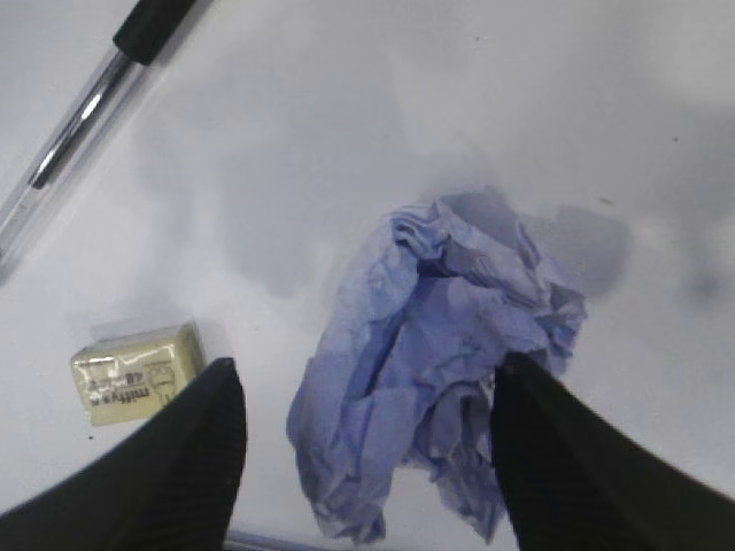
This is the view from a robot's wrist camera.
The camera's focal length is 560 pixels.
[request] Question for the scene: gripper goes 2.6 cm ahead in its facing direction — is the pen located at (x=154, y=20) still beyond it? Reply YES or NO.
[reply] YES.
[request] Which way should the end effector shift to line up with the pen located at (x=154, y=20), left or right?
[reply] Left.
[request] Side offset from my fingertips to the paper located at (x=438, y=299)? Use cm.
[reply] Right 1.6 cm.
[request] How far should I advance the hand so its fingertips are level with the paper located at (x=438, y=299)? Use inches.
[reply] 0.3 in.
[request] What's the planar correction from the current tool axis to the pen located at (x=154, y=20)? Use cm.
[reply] Left 5.0 cm and up 6.8 cm.
